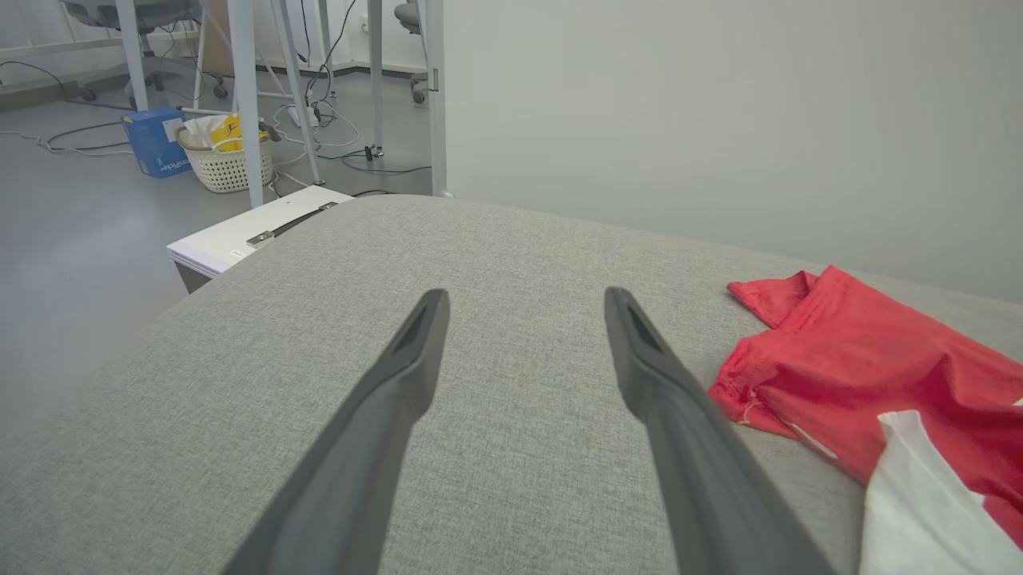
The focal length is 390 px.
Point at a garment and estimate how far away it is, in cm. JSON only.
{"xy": [853, 360], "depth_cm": 21.7}
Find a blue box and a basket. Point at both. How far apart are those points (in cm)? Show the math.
Blue box: pixel (150, 126), depth ≈ 120.6 cm
Basket: pixel (218, 166), depth ≈ 119.1 cm
Gap in the image plane ≈ 28.7 cm
Depth gap = 120.6 − 119.1 = 1.5 cm
Total distance = √(gap in the image plane² + depth gap²) = √(28.7² + 1.5²) = 28.7 cm
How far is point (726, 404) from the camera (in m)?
0.215
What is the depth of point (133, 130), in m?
1.202
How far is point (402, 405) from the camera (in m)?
0.074
